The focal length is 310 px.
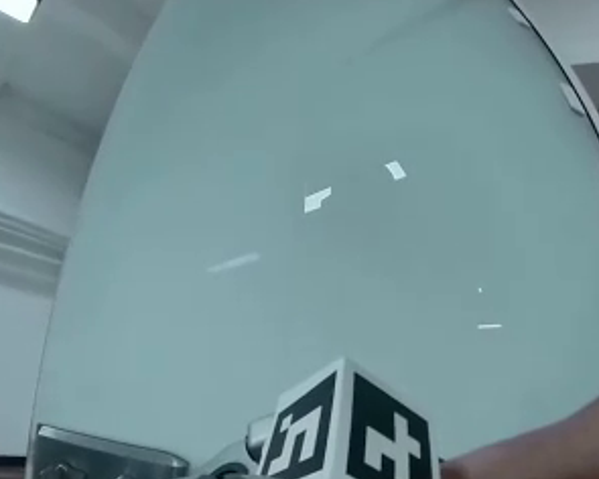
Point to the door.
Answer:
[364, 159]

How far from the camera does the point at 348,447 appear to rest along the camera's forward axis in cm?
9.6

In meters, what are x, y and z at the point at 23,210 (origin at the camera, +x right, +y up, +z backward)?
(-2.089, 0.362, -1.811)

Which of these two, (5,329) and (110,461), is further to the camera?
(5,329)

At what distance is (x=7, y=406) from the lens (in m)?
1.377

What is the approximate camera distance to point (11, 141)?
1823 mm

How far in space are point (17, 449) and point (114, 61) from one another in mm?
3123

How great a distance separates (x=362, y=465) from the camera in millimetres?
93

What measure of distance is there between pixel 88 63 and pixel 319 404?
2.680m

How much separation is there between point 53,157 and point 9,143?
401 mm

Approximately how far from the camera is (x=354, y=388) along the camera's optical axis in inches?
4.84

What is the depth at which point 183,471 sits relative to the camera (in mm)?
204

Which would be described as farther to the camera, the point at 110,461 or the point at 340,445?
the point at 110,461

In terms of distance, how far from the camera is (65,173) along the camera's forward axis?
2194mm

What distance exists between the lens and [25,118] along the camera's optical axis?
1.958 m

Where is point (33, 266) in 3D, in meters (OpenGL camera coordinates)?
(-2.095, -0.113, -1.866)
